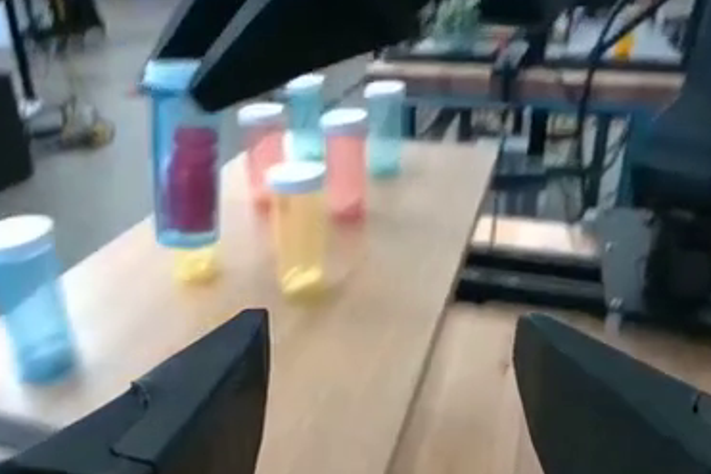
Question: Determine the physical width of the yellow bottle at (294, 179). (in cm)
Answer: 2.4 cm

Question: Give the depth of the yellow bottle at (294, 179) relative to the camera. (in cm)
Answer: About 26.9 cm.

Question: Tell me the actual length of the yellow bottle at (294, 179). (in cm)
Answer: I'd put the yellow bottle at (294, 179) at 6.3 cm.

